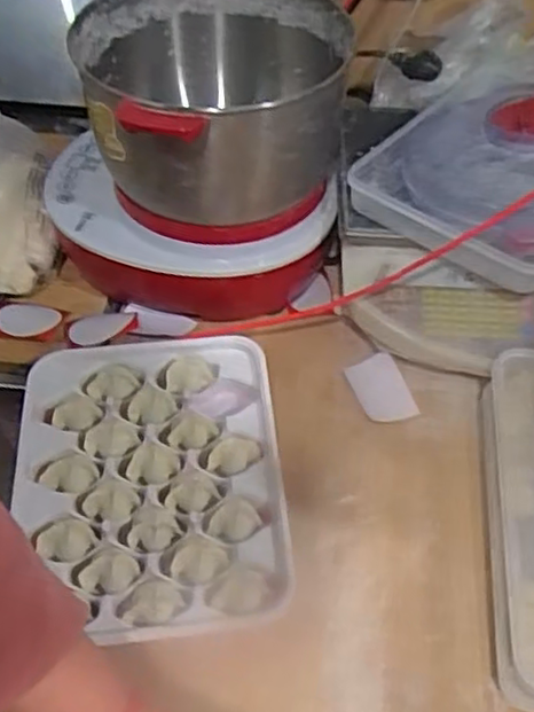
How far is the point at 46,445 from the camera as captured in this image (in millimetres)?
682

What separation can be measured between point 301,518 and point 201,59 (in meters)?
0.489

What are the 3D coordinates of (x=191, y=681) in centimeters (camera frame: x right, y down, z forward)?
(-5.6, 24.2, 57.4)

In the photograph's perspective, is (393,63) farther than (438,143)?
Yes

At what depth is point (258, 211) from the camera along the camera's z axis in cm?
70.6

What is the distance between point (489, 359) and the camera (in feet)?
2.297

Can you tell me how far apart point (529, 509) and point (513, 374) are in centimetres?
13.3

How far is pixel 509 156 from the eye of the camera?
2.252 feet

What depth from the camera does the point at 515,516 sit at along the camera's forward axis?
1.972 ft

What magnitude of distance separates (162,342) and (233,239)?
12.4 cm

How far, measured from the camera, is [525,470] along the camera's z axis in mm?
617

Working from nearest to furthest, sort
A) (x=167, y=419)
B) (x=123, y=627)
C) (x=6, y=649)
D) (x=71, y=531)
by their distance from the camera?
(x=6, y=649)
(x=123, y=627)
(x=71, y=531)
(x=167, y=419)

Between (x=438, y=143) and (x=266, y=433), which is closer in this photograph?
(x=266, y=433)

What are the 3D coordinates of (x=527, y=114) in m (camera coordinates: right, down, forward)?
(0.246, -0.228, 0.702)

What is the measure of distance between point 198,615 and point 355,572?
0.447ft

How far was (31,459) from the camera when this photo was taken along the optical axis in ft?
2.205

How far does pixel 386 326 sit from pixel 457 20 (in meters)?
0.376

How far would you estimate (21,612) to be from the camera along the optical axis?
0.437m

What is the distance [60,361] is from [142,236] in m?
0.144

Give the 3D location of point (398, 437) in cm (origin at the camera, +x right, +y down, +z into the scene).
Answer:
(12.5, 7.7, 71.9)

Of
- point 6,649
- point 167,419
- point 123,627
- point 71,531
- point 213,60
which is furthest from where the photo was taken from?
point 213,60

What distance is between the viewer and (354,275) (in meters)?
0.759

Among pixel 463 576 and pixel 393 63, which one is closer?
pixel 463 576
